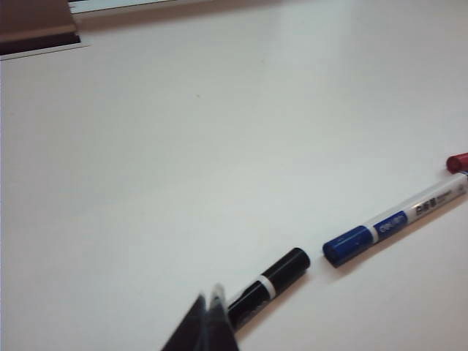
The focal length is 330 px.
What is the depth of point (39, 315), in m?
0.193
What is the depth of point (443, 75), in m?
0.413
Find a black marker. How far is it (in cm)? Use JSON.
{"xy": [291, 266], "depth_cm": 20.4}
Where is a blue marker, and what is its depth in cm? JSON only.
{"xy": [355, 241], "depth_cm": 21.5}
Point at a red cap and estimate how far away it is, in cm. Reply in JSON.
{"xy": [457, 162], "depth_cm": 27.7}
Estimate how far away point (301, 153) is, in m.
0.303
